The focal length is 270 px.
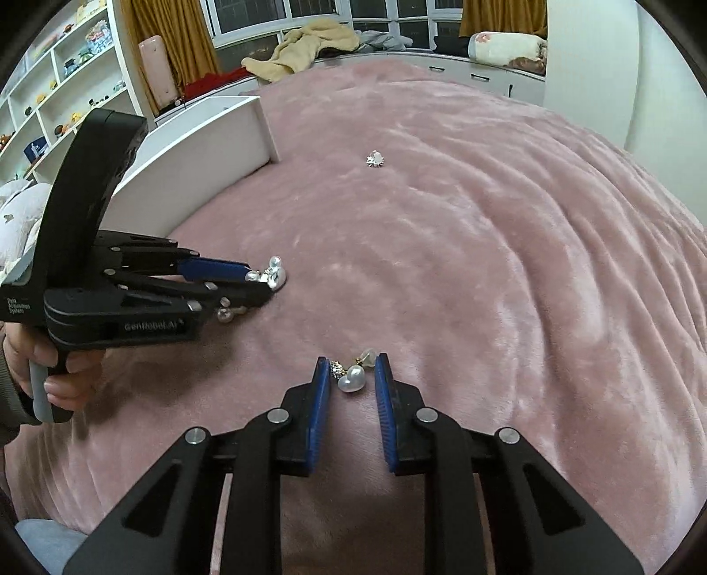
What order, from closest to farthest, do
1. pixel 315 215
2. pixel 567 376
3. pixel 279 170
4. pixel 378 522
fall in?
pixel 378 522
pixel 567 376
pixel 315 215
pixel 279 170

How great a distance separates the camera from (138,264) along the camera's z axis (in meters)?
0.138

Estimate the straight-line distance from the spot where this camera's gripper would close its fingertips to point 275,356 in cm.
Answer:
4.7

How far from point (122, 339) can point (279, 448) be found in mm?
84

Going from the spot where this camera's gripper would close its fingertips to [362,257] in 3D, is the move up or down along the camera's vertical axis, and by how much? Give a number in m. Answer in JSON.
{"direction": "up", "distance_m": 0.060}

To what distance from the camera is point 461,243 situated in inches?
6.81

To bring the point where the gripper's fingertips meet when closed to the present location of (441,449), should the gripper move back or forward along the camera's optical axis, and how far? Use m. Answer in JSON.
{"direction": "back", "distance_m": 0.070}

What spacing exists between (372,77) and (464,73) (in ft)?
3.770

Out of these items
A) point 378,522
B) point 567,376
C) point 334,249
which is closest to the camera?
point 378,522

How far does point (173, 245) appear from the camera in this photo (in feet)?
0.553

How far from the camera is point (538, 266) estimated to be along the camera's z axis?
0.154 metres

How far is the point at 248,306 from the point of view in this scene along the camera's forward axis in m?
0.164

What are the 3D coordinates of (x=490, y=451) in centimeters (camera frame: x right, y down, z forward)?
(3.9, 4.5, 6.1)

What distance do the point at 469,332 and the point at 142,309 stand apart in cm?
16.0

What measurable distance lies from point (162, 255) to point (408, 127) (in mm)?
351

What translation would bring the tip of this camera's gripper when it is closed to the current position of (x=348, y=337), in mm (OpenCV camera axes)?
(-4, -13, 16)

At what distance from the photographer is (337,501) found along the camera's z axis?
0.095m

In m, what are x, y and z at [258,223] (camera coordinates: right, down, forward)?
(-0.088, -0.064, 0.233)

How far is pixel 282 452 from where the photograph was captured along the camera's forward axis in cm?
6.2

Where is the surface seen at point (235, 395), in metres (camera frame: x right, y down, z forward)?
(-0.064, 0.056, 0.131)

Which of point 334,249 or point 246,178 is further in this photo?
point 246,178

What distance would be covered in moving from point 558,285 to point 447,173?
0.509 ft

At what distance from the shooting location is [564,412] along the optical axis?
97 millimetres

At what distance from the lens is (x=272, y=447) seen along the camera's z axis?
0.204ft

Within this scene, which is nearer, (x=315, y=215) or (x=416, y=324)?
(x=416, y=324)

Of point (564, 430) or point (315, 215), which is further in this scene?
point (315, 215)

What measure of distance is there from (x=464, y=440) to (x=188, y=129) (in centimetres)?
49.1
